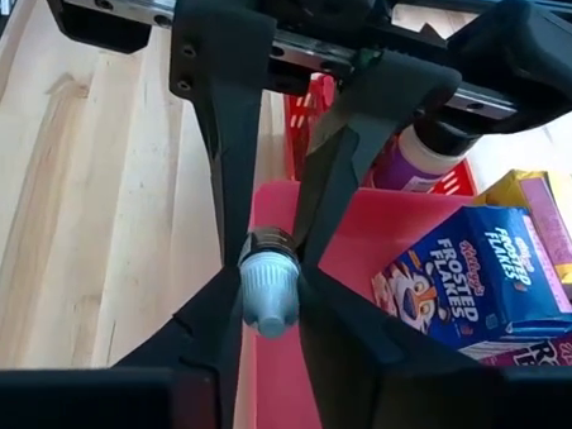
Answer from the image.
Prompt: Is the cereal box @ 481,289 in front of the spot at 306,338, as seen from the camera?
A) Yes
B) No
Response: B)

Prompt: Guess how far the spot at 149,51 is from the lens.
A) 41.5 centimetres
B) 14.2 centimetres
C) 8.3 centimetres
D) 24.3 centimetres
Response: A)

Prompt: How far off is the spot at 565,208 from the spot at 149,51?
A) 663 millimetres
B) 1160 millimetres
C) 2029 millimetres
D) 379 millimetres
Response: D)

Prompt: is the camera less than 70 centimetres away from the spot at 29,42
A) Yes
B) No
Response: A)

